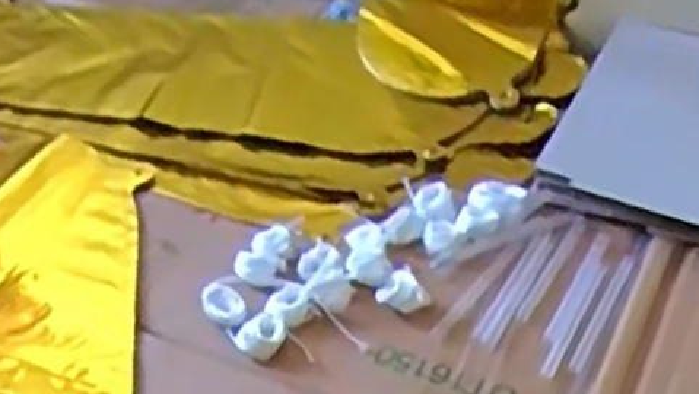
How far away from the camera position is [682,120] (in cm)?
59.3

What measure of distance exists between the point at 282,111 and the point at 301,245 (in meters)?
0.13

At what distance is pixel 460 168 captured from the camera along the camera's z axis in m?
0.59

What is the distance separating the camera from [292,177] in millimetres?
595

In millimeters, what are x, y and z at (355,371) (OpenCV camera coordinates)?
(3, 78, 478)

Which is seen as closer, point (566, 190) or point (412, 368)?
point (412, 368)

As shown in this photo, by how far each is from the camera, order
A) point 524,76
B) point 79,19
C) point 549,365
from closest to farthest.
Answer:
point 549,365 < point 524,76 < point 79,19

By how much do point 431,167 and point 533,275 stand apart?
0.10m

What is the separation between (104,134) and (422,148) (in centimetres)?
18.6

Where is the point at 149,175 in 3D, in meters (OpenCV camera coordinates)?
(-0.112, -0.012, 0.600)

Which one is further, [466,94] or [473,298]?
[466,94]

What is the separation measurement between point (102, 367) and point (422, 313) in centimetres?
14.8

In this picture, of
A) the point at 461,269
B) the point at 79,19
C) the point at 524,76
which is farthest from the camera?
the point at 79,19

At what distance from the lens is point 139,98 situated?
0.66 m

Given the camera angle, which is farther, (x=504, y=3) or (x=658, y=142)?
(x=504, y=3)

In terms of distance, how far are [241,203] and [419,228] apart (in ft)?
0.33

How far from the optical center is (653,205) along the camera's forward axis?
1.800 feet

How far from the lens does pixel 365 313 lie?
50.1 centimetres

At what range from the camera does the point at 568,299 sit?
1.667ft

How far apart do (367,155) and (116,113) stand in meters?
0.16

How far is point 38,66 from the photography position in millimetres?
704

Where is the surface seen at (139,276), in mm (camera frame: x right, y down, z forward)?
(-104, 39, 526)

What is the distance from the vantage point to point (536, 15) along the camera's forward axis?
0.71 m
